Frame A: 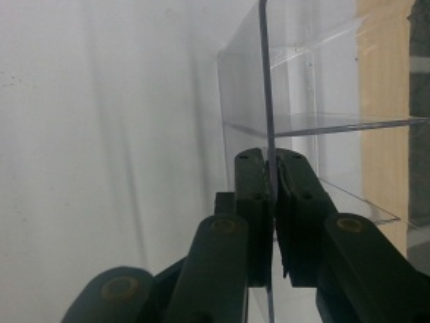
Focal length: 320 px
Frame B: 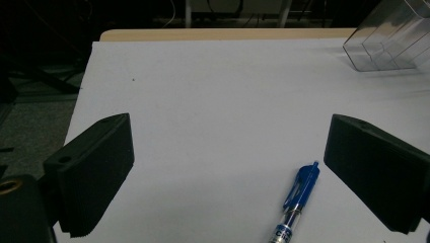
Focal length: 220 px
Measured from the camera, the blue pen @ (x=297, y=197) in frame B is 16.9 centimetres away.
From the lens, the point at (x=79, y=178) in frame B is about 6.1 centimetres away.
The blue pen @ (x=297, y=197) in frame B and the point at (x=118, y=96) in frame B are 20.6 centimetres apart.
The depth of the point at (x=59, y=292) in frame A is 16.2 centimetres.
